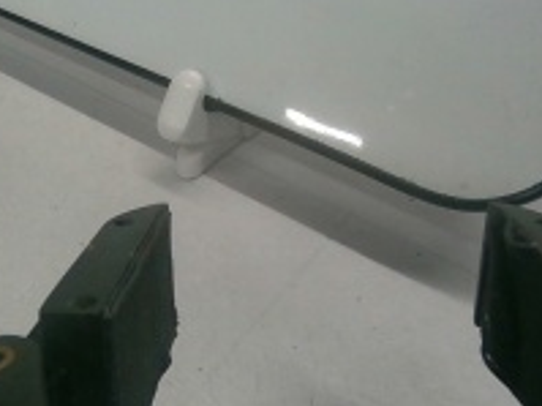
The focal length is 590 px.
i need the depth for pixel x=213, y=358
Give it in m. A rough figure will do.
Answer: 0.16 meters
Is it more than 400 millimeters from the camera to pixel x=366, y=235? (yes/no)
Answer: No
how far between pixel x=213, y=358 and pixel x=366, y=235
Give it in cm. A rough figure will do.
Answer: 6 centimeters
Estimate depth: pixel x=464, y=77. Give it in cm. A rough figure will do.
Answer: 15 centimeters
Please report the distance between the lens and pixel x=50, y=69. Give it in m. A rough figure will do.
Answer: 0.26 meters
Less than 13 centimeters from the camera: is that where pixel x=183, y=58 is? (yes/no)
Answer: No
